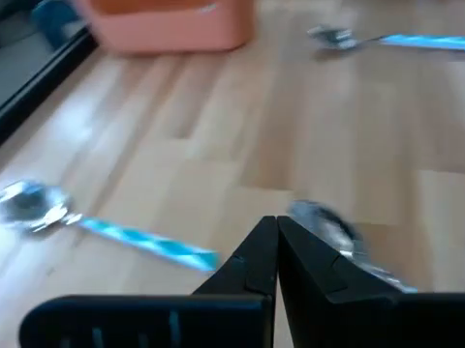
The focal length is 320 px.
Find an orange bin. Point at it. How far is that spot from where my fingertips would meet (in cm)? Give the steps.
Where the fingertips would meet: pixel (278, 231), depth: about 11.0 cm
Orange bin: pixel (136, 25), depth: about 33.6 cm
Ahead = object depth - fingertip depth = 33.6 - 11.0 = 22.6 cm
Right of the fingertips: about -13.2 cm
Down from the fingertips: about -18.2 cm
Total distance = sqrt(ahead^2 + right^2 + down^2) = sqrt(22.6^2 + (-13.2)^2 + (-18.2)^2) = 31.9 cm
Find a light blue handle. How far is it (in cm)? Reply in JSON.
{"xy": [190, 255], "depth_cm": 18.9}
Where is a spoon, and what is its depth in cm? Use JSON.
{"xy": [32, 203], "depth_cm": 22.6}
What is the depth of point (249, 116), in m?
0.280
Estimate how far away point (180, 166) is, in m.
0.250
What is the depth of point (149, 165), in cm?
25.5
